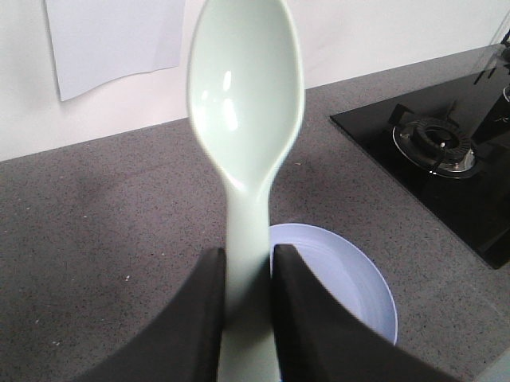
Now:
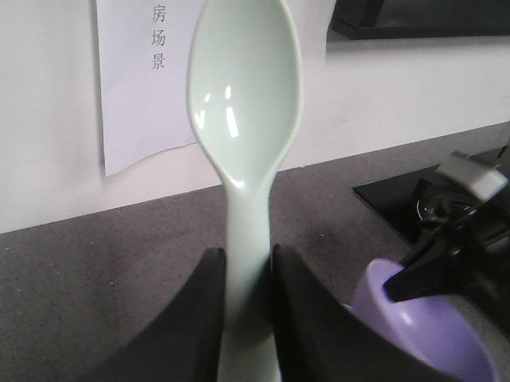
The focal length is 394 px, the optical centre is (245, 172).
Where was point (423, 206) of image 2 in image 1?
[399, 132]
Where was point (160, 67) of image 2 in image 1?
out of view
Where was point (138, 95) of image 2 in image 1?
[95, 14]
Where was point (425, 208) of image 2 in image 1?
[401, 134]
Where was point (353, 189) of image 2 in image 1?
[330, 117]
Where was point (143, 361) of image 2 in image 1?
on the gripper
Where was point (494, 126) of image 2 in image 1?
[473, 51]
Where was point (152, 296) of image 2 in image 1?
[128, 227]
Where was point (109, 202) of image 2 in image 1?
[76, 136]
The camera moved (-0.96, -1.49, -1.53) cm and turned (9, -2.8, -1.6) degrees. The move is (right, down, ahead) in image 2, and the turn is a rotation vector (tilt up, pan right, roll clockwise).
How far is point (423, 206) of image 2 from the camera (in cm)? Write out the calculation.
Match in image 1: (399, 132)
Lens distortion: small
Without the rotation = (399, 132) rotated by (-9, 2.8, 1.6) degrees = (421, 199)
Disparity in y = 199 - 206 = -7 px, too small to triangulate
Depth by eye ≈ 78.8 cm
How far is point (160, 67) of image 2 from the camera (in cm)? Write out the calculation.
Match in image 1: out of view, so can't triangulate
Depth by eye ≈ 54.4 cm
